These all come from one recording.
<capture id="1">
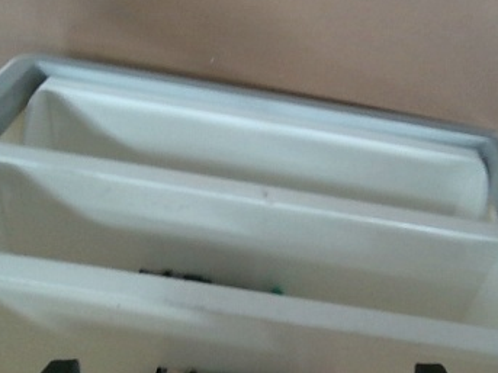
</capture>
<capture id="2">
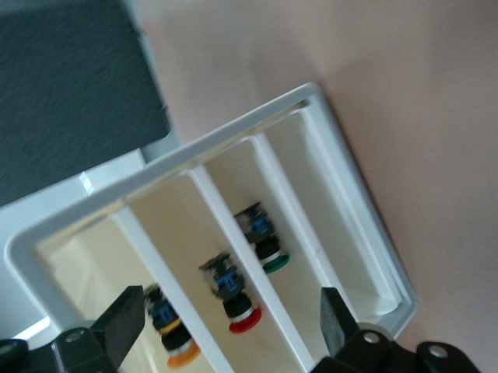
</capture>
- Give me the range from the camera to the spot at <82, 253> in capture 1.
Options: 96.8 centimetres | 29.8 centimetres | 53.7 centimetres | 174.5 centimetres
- 29.8 centimetres
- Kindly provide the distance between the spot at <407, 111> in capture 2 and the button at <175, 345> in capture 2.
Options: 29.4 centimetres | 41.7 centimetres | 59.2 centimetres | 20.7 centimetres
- 29.4 centimetres
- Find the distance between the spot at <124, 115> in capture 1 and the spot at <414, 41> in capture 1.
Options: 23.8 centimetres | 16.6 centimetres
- 16.6 centimetres
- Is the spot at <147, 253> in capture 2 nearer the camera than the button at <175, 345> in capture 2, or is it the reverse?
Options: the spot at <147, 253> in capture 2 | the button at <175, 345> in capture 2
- the spot at <147, 253> in capture 2
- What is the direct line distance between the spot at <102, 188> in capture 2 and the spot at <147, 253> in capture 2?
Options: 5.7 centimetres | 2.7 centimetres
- 5.7 centimetres
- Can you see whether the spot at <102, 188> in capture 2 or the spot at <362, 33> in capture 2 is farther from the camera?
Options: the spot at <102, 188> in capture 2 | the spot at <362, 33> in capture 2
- the spot at <362, 33> in capture 2
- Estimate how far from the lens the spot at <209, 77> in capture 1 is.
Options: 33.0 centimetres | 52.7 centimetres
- 33.0 centimetres
